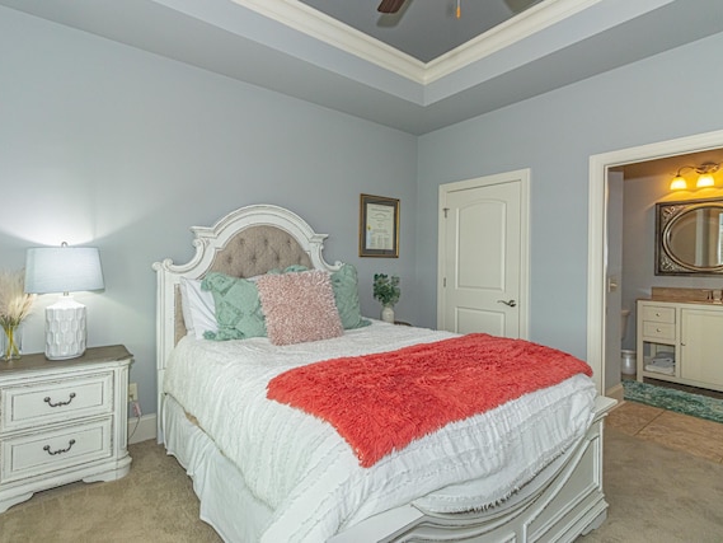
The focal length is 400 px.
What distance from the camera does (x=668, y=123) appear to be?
2665mm

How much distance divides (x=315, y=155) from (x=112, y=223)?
1670 mm

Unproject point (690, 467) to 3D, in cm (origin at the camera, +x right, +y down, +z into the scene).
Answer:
(195, 117, 248)

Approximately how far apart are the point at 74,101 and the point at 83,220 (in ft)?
2.33

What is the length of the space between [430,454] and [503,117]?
3185 millimetres

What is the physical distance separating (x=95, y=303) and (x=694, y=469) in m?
3.72

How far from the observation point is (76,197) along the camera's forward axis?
2.38 m

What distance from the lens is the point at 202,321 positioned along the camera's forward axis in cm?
246

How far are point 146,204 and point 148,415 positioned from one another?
140 centimetres

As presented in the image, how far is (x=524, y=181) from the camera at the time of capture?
3.42 meters

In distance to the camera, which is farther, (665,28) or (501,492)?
(665,28)

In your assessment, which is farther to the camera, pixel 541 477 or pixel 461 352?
pixel 461 352

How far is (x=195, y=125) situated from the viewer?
9.25ft

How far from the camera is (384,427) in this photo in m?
1.13

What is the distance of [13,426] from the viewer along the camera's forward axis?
1869 mm

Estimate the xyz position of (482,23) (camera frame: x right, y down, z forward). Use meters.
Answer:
(0.83, -1.71, 2.83)

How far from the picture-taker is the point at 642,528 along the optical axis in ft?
6.18

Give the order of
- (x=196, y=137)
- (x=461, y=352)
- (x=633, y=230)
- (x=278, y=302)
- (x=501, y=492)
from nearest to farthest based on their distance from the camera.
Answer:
(x=501, y=492) < (x=461, y=352) < (x=278, y=302) < (x=196, y=137) < (x=633, y=230)

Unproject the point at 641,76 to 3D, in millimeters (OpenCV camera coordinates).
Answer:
(1866, -1301, 2775)

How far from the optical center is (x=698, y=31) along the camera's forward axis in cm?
244

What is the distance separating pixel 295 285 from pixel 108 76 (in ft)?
5.75

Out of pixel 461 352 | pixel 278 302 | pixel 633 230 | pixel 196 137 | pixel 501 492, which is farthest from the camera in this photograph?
pixel 633 230

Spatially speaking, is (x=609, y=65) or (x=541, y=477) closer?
(x=541, y=477)
